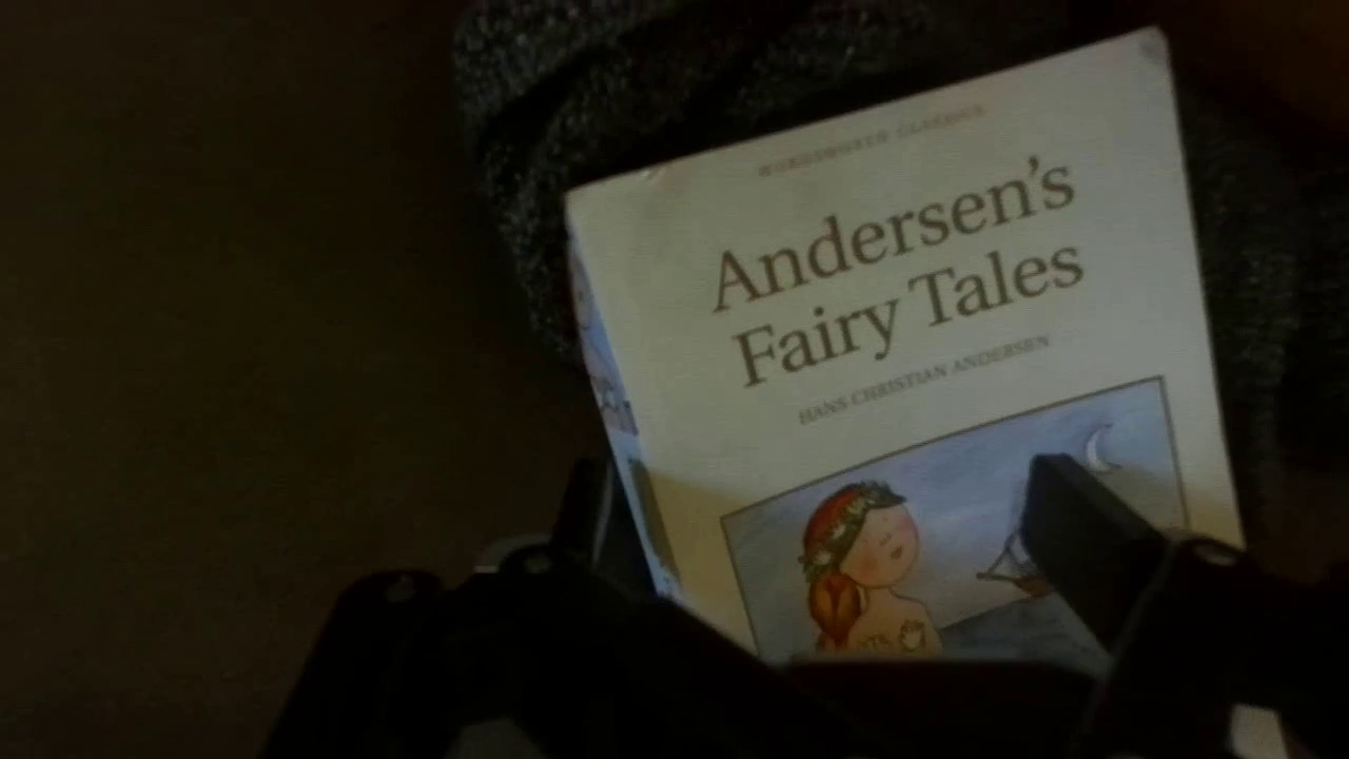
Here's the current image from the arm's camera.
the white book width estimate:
13.4 cm
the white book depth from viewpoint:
16.3 cm
